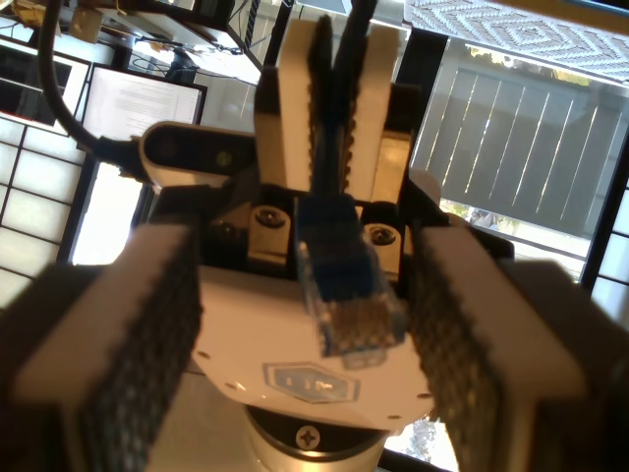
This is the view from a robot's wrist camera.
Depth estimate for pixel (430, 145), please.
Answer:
270.2 cm
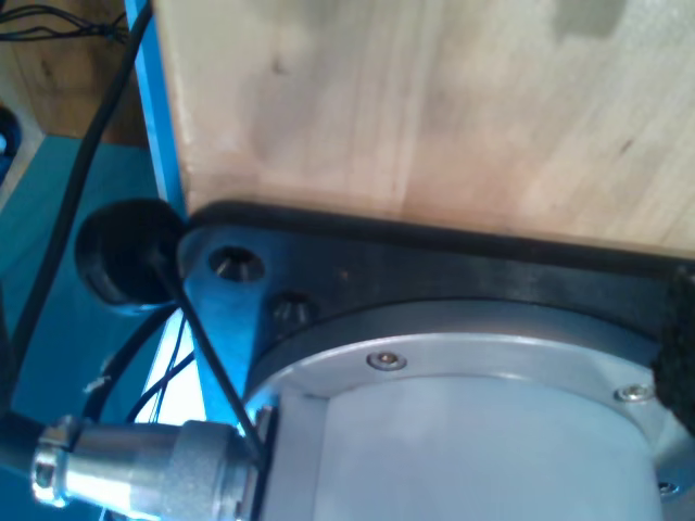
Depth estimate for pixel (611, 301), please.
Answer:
13.0 cm
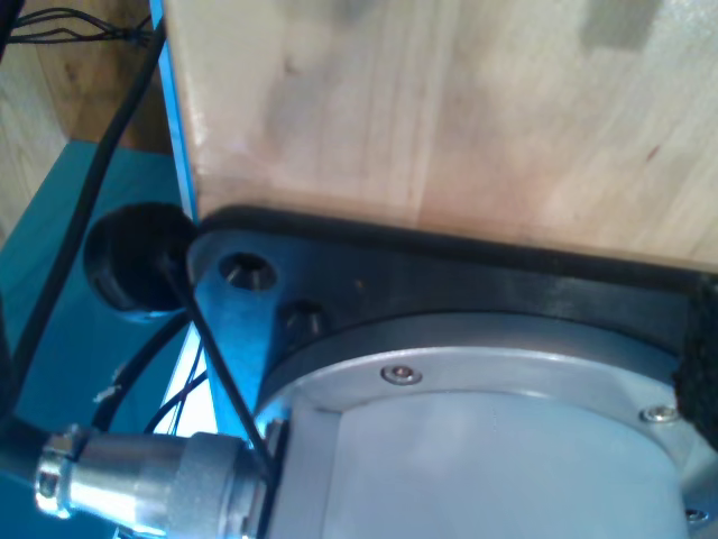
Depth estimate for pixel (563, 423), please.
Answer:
13.5 cm
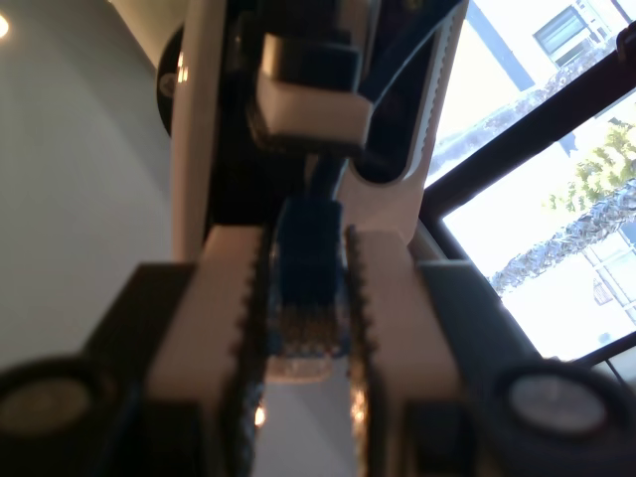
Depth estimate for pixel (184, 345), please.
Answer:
8.2 cm
